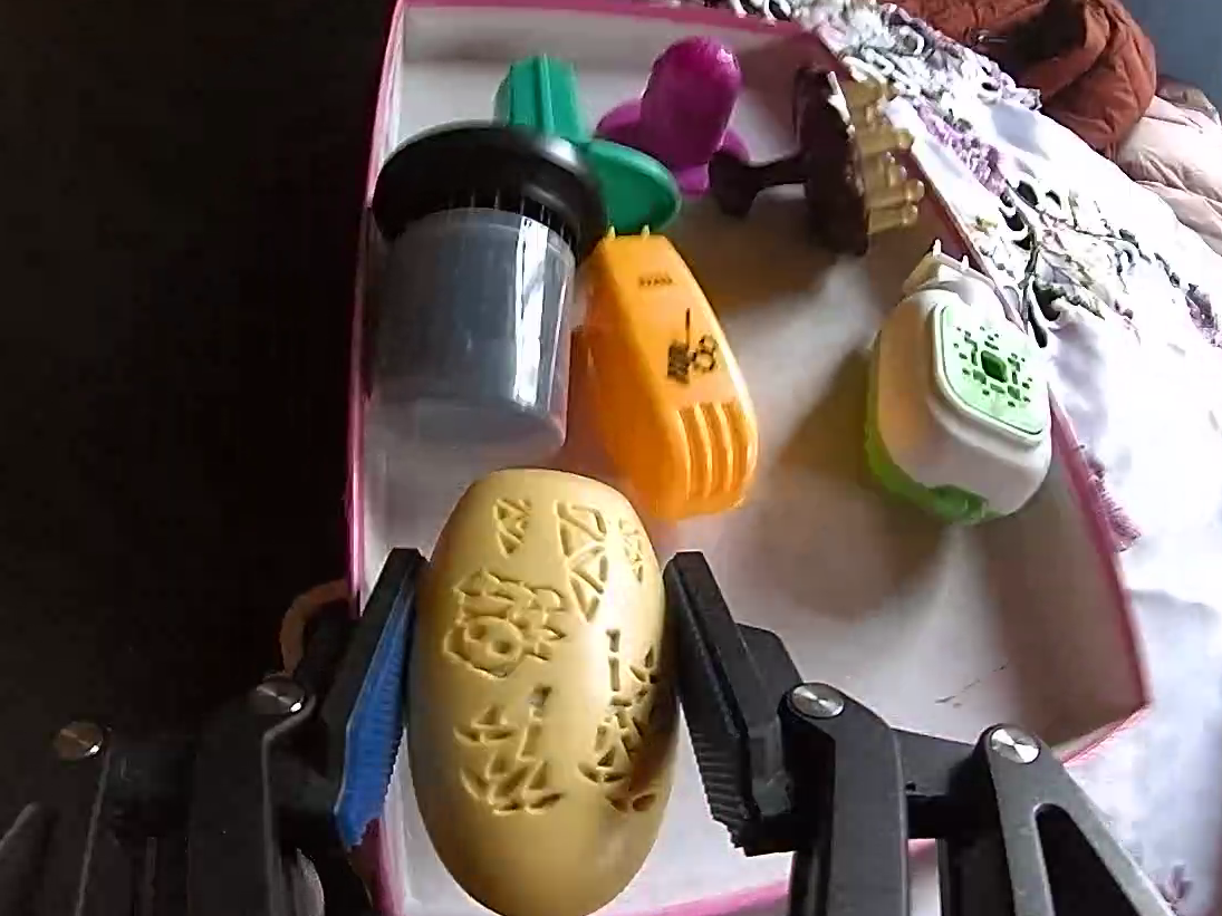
In the actual world, the grey cylinder near [477, 285] is how far from the pink-rimmed box near [953, 632]?
Answer: 14.9 centimetres.
Ignore everything else; how wide is the grey cylinder?
Answer: 4.0 centimetres.
